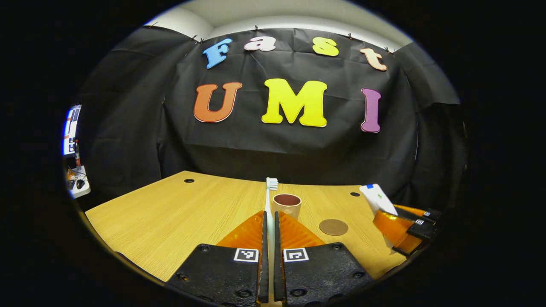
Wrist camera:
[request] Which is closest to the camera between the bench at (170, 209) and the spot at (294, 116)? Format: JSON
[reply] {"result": "bench at (170, 209)"}
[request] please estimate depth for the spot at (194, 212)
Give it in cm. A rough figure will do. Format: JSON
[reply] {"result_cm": 33}
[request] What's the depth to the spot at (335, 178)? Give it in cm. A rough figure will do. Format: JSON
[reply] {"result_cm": 68}
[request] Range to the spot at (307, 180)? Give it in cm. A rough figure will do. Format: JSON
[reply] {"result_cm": 69}
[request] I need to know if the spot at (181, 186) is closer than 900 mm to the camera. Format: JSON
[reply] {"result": true}
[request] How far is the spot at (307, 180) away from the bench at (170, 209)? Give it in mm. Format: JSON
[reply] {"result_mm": 633}
